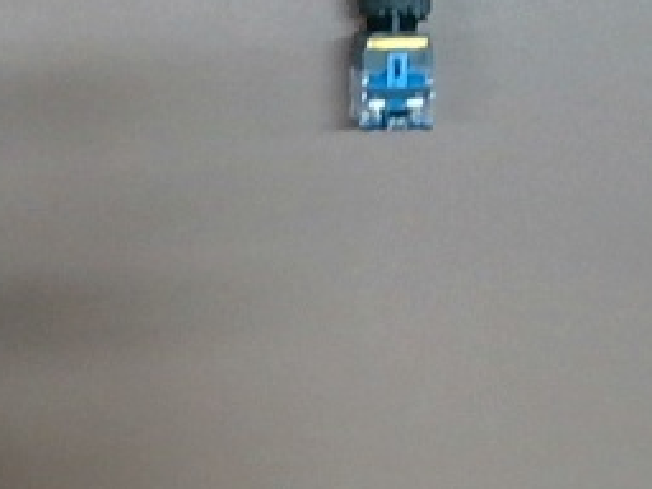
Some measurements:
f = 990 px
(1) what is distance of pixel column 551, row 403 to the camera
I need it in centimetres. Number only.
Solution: 48.4
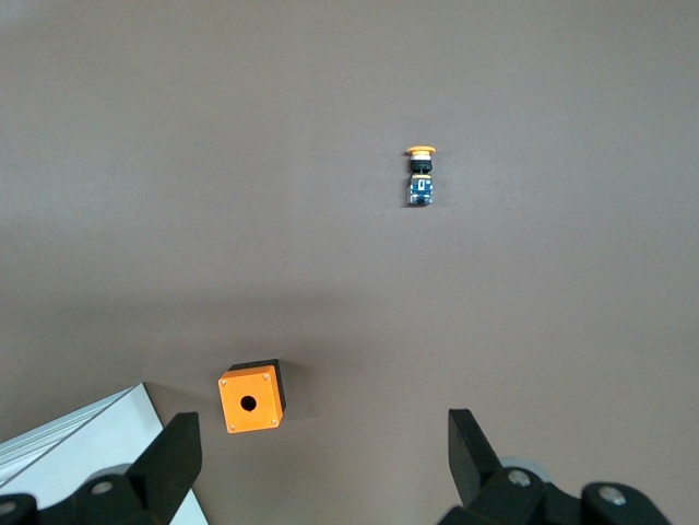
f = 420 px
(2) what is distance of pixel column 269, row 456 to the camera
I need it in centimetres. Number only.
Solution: 64.3
